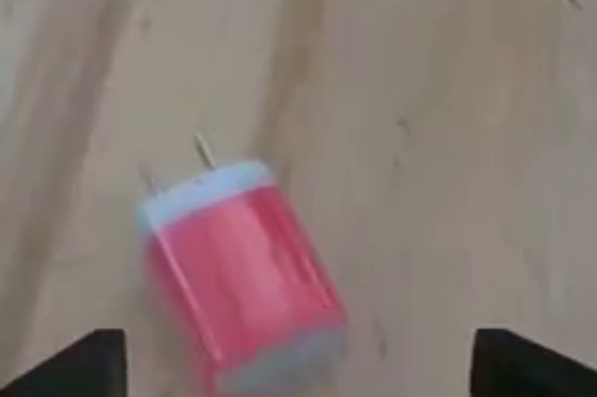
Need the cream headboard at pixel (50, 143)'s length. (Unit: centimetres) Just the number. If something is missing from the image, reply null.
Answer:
null
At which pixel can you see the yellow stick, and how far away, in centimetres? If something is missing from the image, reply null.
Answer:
null
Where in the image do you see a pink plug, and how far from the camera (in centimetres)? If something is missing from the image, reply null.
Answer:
(244, 279), 13.9 cm
